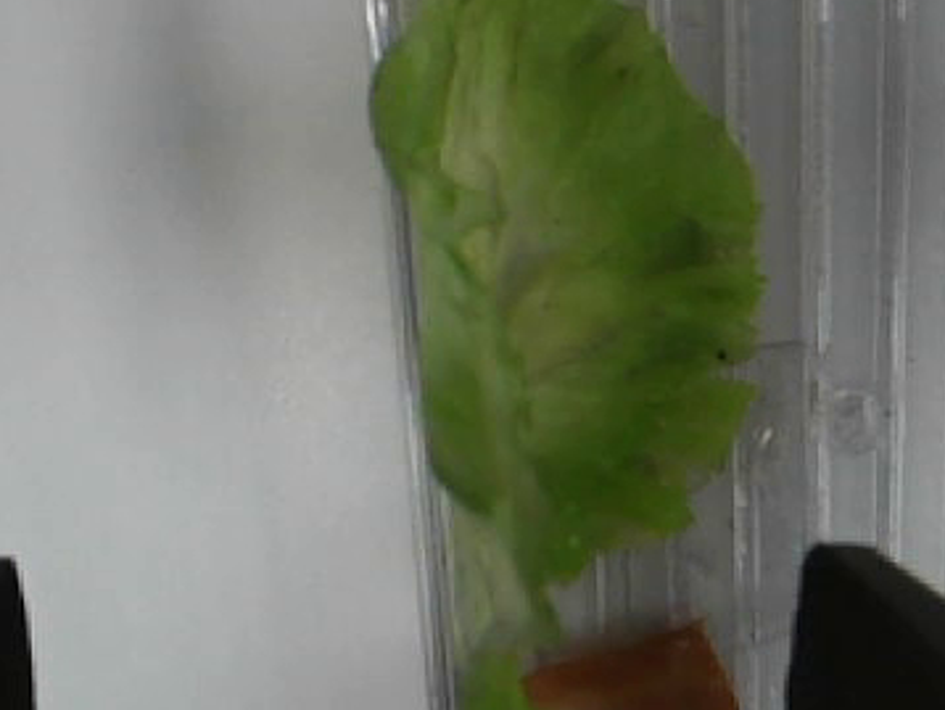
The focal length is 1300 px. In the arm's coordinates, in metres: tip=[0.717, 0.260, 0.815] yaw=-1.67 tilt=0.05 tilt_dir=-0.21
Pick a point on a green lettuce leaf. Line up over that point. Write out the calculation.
Green lettuce leaf: pixel (558, 281)
Spot straight below the gripper: (395, 340)
Gap right in the image ≈ 0.023 m
Gap up in the image ≈ 0.013 m
Image right, in the arm's axes = (cos(yaw), sin(yaw)) = (cos(-1.67), sin(-1.67)) = (-0.099, -0.995)
Image up, in the arm's axes = (-sin(yaw), cos(yaw)) = (0.995, -0.099)
Move = gap right · image right + gap up · image up = 0.023 · (-0.099, -0.995) + 0.013 · (0.995, -0.099) = (0.011, -0.024) m
New position = tip + move = (0.717, 0.260) + (0.011, -0.024) = (0.728, 0.236) m
Distance to move = √(0.011² + (-0.024)²) = 0.026 m
Lined up before moving (within 0.02 m)? 0.026 ≥ 0.02, so no
